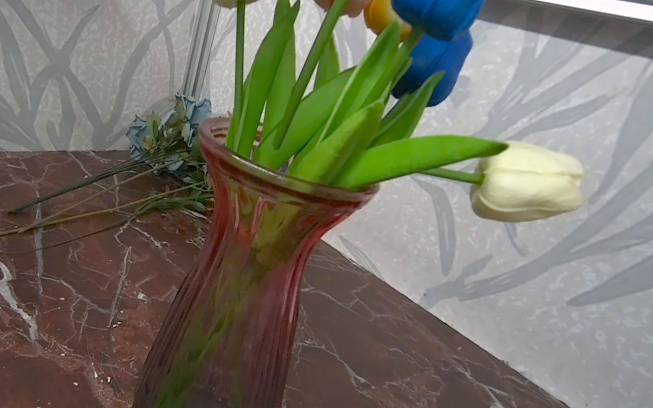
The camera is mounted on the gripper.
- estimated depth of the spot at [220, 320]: 221 millimeters.
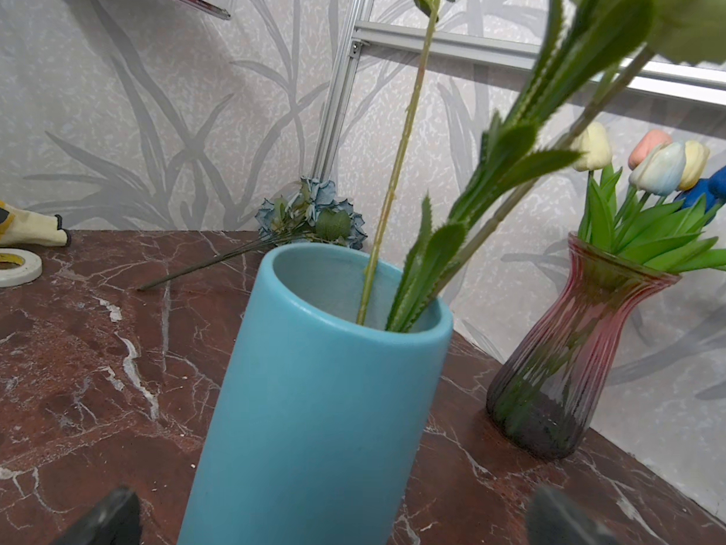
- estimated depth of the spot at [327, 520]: 124 millimeters.
